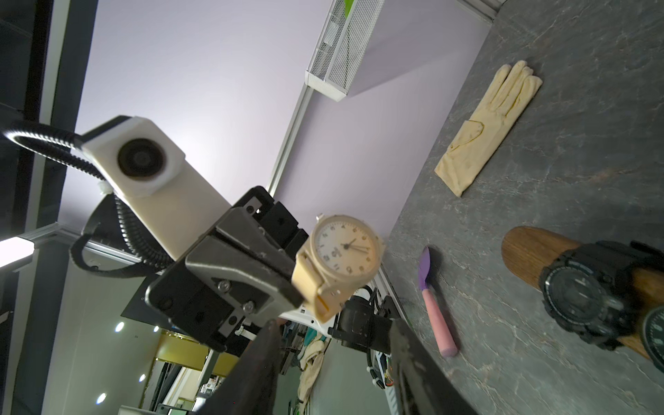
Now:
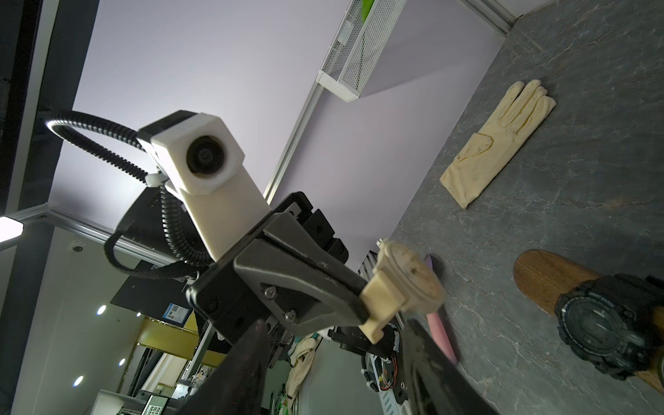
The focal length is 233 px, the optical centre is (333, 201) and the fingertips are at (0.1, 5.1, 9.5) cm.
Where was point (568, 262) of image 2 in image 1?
[552, 235]
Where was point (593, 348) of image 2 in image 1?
[576, 318]
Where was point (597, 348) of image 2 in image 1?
[580, 318]
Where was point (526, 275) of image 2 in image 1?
[513, 253]
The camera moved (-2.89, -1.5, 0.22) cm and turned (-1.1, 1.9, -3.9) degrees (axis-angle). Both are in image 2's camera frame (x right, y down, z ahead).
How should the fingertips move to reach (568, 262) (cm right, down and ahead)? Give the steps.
In image 1: (552, 235)
Lens distortion: small
With the camera's turn undone = (552, 235) rotated by (1.1, -1.9, 3.9) degrees = (535, 244)
Disparity in x = 535 - 568 = -33 px
Pixels from centre = 535 - 333 = 202 px
Depth = (focal length · move right - pixels from centre · move ahead) / disparity = (233 · (-2.89) - 202 · 0.22) / (-33) = (-673.37 - 44.44) / (-33) = -717.81 / (-33) = 21.8 cm
Right of the camera ≈ 22.0 cm
Down from the camera ≈ 5.3 cm
Offset = (right, down, depth) - fingertips = (22.0, 5.3, 21.8) - (0.1, 5.1, 9.5) = (21.9, 0.2, 12.3) cm
Between the fingers? no
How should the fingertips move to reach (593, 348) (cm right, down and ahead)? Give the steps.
In image 1: (576, 318)
Lens distortion: small
With the camera's turn undone = (576, 318) rotated by (1.1, -1.9, 3.9) degrees = (550, 324)
Disparity in x = 550 - 593 = -43 px
Pixels from centre = 550 - 333 = 217 px
Depth = (focal length · move right - pixels from centre · move ahead) / disparity = (233 · (-2.89) - 217 · 0.22) / (-43) = (-673.37 - 47.74) / (-43) = -721.11 / (-43) = 16.8 cm
Right of the camera ≈ 18.8 cm
Down from the camera ≈ 9.9 cm
Offset = (right, down, depth) - fingertips = (18.8, 9.9, 16.8) - (0.1, 5.1, 9.5) = (18.7, 4.8, 7.3) cm
Between the fingers? no
